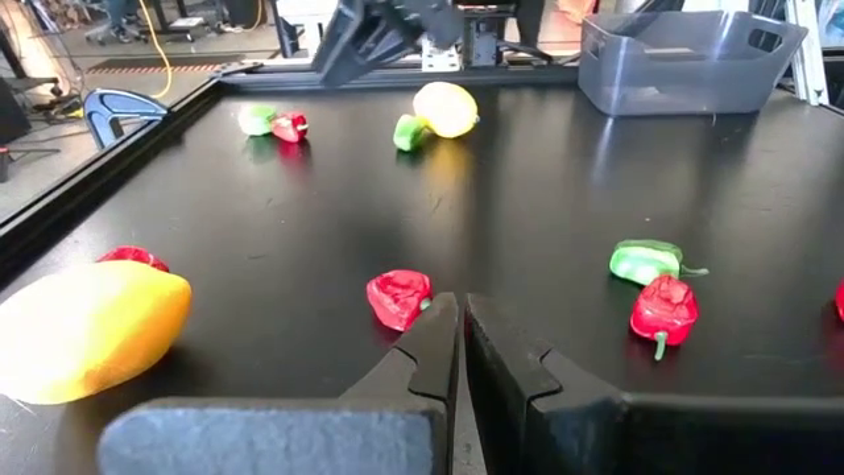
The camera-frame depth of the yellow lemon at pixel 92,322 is 18.1 centimetres.
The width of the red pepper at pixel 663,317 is 3.3 centimetres.
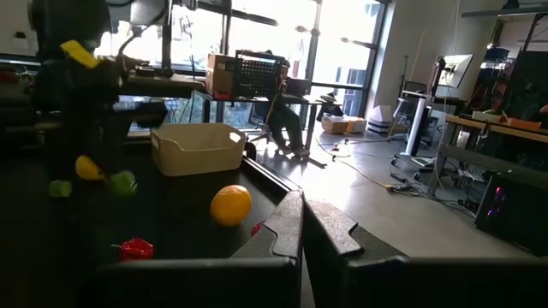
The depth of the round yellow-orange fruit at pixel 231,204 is 39.8 centimetres.
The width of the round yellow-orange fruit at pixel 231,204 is 5.8 centimetres.
